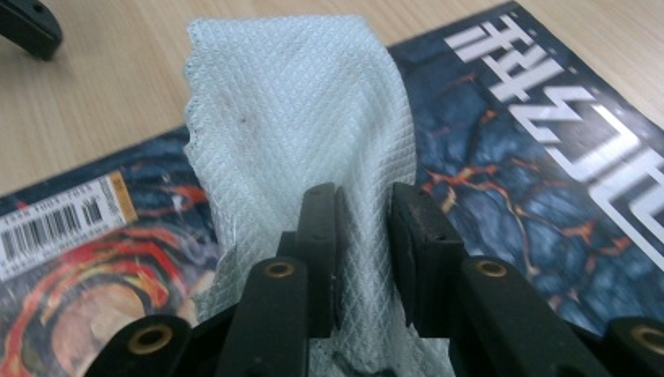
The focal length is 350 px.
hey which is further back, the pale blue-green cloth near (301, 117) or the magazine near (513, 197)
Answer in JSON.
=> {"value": "magazine"}
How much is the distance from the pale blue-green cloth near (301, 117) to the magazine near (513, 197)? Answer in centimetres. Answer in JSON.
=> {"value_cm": 8}
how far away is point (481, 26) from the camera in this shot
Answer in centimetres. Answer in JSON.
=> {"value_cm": 17}
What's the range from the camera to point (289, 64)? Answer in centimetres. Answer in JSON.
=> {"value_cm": 11}
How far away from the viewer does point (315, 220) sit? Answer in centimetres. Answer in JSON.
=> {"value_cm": 8}
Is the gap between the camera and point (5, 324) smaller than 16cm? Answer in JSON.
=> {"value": true}
